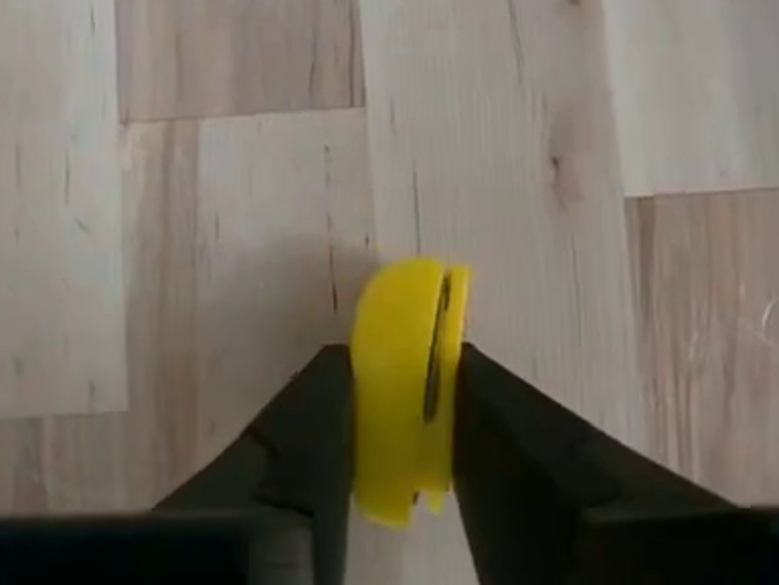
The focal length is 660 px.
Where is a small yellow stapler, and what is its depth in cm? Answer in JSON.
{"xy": [395, 349], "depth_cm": 9.6}
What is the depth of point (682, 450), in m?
0.11
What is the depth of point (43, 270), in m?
0.11
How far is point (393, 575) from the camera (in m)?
0.11
